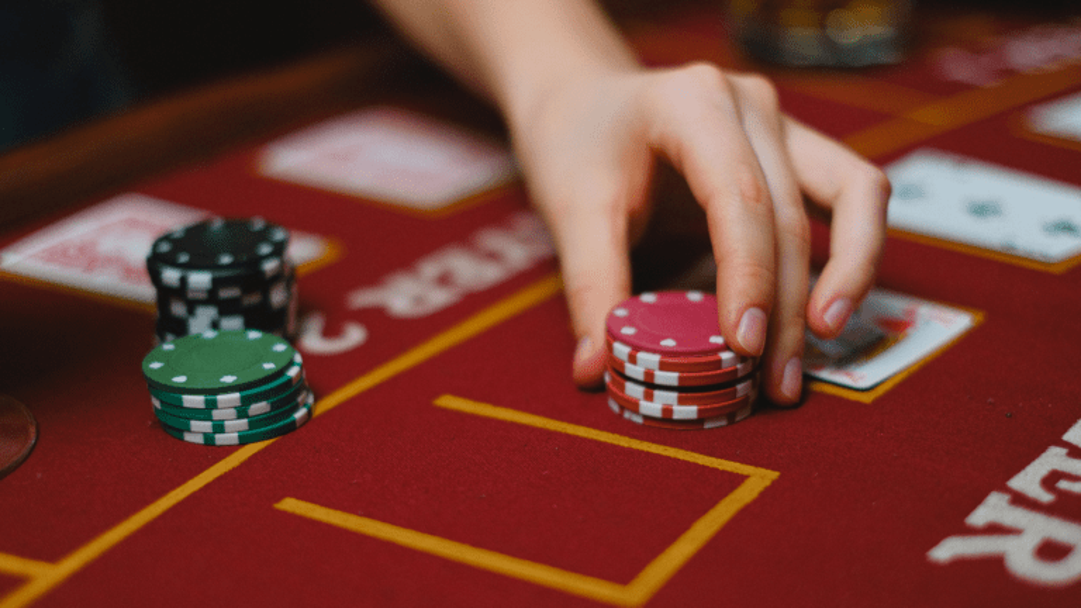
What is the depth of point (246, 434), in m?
0.701
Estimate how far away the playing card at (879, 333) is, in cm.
74.9
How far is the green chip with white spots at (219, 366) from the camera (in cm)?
70.9
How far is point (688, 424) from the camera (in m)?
0.708
